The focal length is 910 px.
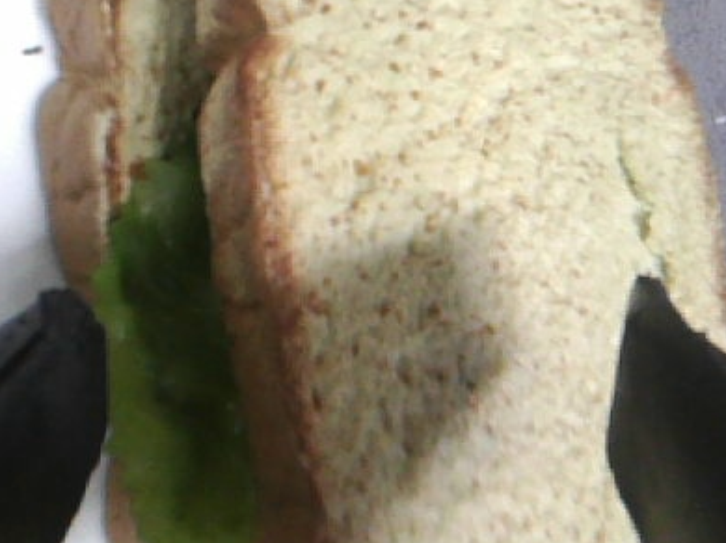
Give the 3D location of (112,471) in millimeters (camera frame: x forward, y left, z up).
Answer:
(158, 41, -33)

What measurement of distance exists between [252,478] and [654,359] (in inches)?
2.98

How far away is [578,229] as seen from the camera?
6.80 inches

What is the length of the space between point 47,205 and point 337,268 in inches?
2.09

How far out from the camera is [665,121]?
19.2 centimetres

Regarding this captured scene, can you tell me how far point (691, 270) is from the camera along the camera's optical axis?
0.626ft

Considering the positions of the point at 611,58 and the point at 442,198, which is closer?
the point at 442,198

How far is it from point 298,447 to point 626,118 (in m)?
0.098

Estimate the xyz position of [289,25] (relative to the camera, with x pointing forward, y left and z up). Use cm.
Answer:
(13.8, 1.1, 3.8)

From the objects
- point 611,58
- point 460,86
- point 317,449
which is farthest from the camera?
point 611,58

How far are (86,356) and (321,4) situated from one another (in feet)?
0.212

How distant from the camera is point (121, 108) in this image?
0.493ft

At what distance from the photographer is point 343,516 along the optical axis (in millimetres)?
139

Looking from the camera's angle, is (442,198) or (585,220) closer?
(442,198)

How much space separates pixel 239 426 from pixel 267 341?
1.08 inches

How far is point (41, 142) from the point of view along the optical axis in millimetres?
154

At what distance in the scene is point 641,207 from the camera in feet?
0.606

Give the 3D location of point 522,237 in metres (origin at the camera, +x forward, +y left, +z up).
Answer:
(0.164, -0.029, 0.006)

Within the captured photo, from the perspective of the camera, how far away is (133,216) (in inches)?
5.92

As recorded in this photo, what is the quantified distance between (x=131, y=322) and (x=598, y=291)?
0.086 meters

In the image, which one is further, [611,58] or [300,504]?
[611,58]

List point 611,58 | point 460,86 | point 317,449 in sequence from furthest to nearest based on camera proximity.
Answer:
point 611,58 → point 460,86 → point 317,449

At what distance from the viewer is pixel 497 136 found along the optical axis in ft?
0.533
